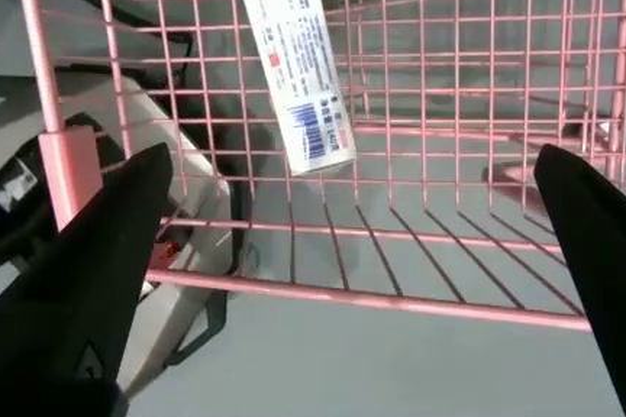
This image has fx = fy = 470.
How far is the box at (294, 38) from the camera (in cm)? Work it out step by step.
Actual size ~ 4.0 cm
Edge pixels: (256, 47), (327, 31)
Apparent size = sqrt((327 - 256)**2 + (47 - 31)**2) = 73 px
Depth = focal length * actual size / apparent size = 470 * 4.0 / 73 = 25.8 cm
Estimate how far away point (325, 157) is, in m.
0.28
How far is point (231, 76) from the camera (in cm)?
92.7
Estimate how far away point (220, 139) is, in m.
0.93
